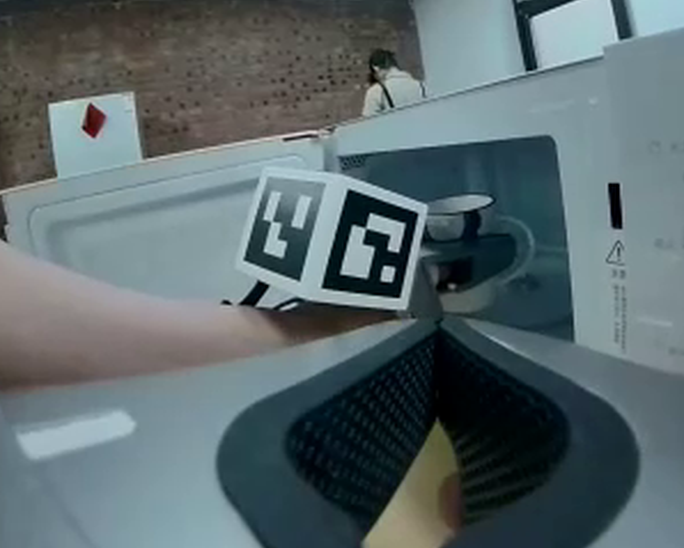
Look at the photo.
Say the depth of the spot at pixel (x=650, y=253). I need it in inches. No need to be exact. around 4 inches
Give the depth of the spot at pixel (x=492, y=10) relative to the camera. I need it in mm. around 2045 millimeters
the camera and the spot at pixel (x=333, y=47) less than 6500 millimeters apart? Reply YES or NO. YES
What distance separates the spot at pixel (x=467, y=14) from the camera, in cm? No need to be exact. around 227 centimeters
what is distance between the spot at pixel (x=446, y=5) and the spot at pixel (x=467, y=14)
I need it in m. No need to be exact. around 0.28 meters
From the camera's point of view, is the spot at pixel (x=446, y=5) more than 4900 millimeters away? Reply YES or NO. NO
